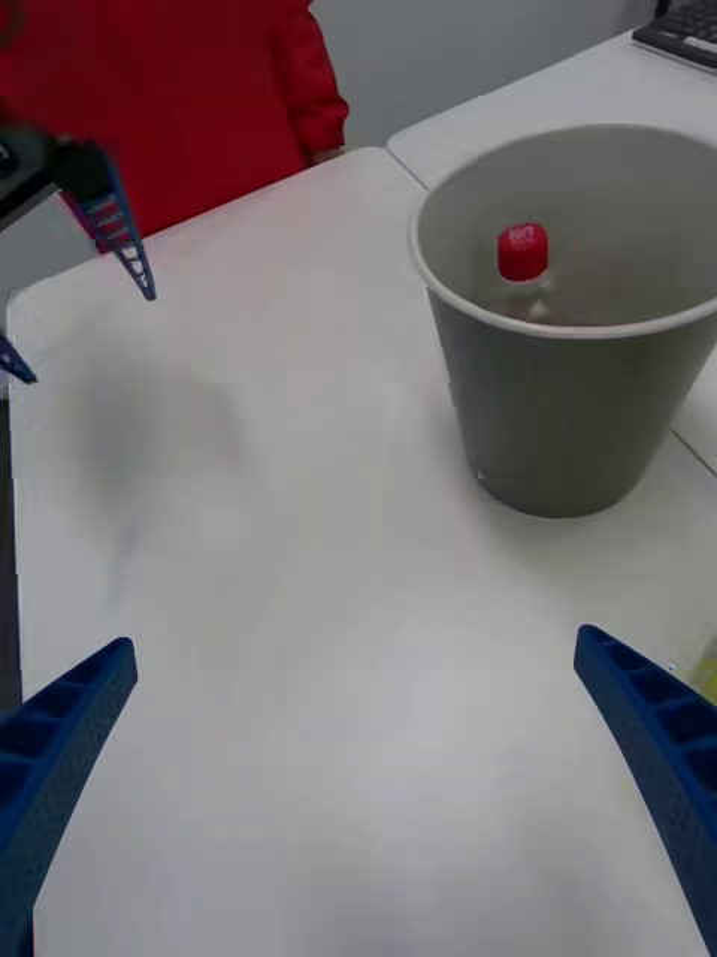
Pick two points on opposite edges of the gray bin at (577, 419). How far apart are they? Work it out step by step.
True size: about 28.6 cm
Edges: (564, 129), (564, 518)
Size in the image = 518 - 129 = 389 px
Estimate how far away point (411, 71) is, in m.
1.514
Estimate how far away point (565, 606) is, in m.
0.447
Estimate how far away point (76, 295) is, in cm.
80.4
